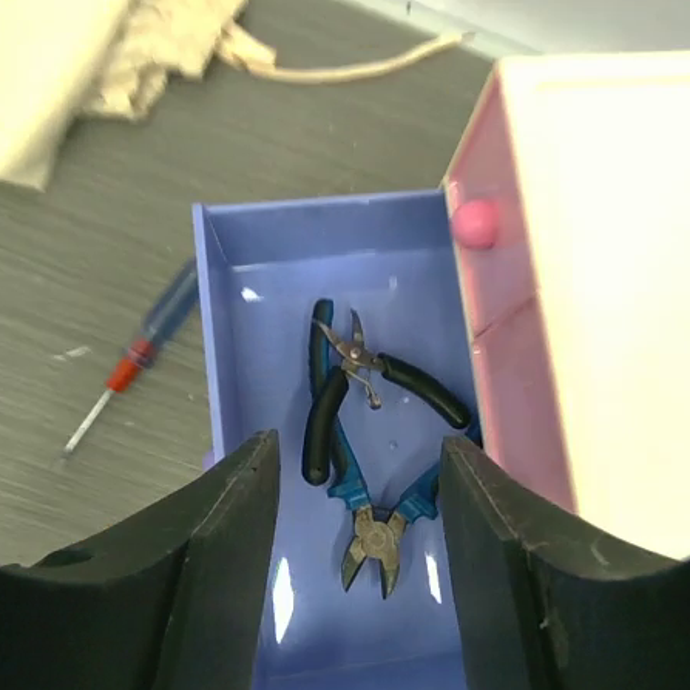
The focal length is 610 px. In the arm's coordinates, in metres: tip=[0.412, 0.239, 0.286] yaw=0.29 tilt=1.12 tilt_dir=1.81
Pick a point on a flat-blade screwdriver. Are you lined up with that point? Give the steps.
Flat-blade screwdriver: pixel (178, 300)
Where the gripper would land if lowered vertically: (332, 486)
Gap right in the picture ≈ -0.100 m
Gap up in the picture ≈ 0.124 m
Picture right, in the arm's axes = (cos(yaw), sin(yaw)) = (cos(0.29), sin(0.29)) = (0.958, 0.286)
Picture up, in the arm's axes = (-sin(yaw), cos(yaw)) = (-0.286, 0.958)
Move = gap right × picture right + gap up × picture up = -0.100 × (0.958, 0.286) + 0.124 × (-0.286, 0.958) = (-0.131, 0.090) m
Target = tip + move = (0.412, 0.239) + (-0.131, 0.090) = (0.281, 0.329) m
Length of the move = √((-0.131)² + 0.090²) = 0.159 m
Lined up (within 0.02 m)? 0.159 ≥ 0.02, so no
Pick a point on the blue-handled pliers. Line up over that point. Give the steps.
Blue-handled pliers: pixel (380, 528)
Where the gripper would land if lowered vertically: (332, 486)
Gap right in the picture ≈ 0.024 m
Gap up in the picture ≈ -0.021 m
Picture right, in the arm's axes = (cos(yaw), sin(yaw)) = (cos(0.29), sin(0.29)) = (0.958, 0.286)
Picture up, in the arm's axes = (-sin(yaw), cos(yaw)) = (-0.286, 0.958)
Move = gap right × picture right + gap up × picture up = 0.024 × (0.958, 0.286) + (-0.021) × (-0.286, 0.958) = (0.029, -0.013) m
Target = tip + move = (0.412, 0.239) + (0.029, -0.013) = (0.441, 0.226) m
Length of the move = √(0.029² + (-0.013)²) = 0.032 m
Lined up already (within 0.02 m)? 0.032 ≥ 0.02, so no
